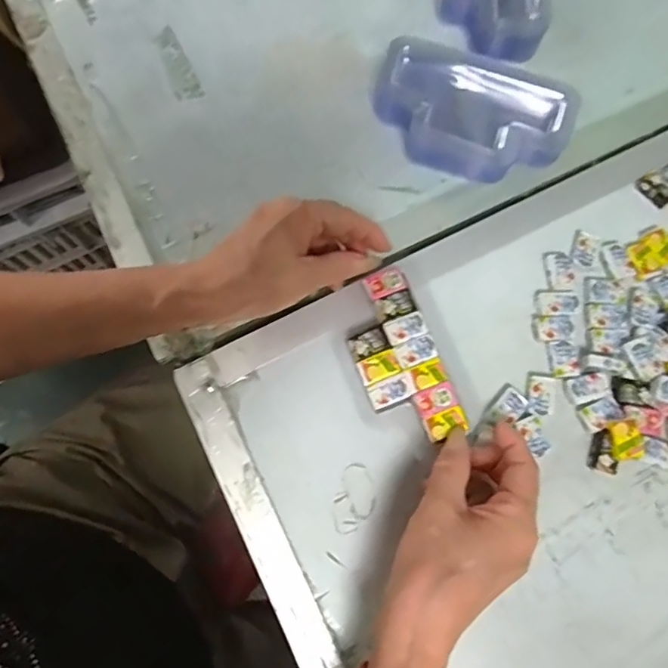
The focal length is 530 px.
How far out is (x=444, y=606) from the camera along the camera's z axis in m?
0.254

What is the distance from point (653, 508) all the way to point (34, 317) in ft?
1.279

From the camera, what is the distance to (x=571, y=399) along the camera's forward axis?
353mm

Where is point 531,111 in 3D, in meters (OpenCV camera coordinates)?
(0.141, -0.158, 0.376)

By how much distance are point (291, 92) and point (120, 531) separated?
374mm

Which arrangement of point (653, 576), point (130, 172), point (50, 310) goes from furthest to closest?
point (130, 172) > point (653, 576) > point (50, 310)

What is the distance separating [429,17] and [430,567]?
1.364 ft

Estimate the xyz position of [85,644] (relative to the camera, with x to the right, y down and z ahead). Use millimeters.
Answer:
(-179, 224, 381)

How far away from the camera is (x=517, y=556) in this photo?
0.270 m

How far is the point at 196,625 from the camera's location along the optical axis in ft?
1.320

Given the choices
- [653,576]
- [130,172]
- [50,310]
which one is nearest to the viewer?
[50,310]

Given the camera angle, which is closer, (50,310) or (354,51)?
(50,310)

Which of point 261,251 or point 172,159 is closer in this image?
point 261,251

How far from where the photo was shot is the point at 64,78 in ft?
1.372

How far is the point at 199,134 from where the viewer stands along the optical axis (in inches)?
16.13

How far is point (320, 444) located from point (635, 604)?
223 millimetres

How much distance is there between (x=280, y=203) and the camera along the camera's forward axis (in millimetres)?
312

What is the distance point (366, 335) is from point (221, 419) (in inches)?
4.42

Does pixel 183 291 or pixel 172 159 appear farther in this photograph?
pixel 172 159

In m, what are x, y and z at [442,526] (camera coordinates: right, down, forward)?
(0.056, 0.099, 0.273)

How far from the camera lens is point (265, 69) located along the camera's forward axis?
0.423 metres

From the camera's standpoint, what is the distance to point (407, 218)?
1.277 feet

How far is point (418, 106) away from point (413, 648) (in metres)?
0.328
